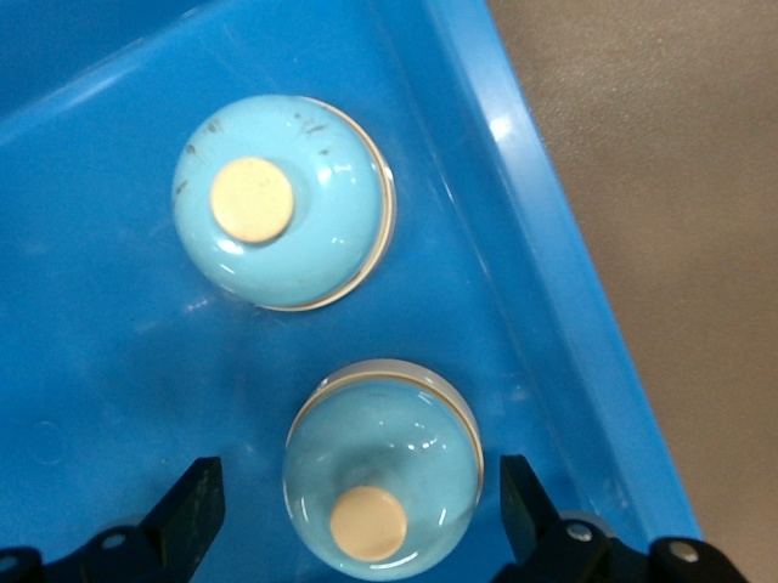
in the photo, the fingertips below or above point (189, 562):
above
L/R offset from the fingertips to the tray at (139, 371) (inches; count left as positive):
3.1
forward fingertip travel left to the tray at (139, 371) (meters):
0.008
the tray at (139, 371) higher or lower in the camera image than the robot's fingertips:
higher
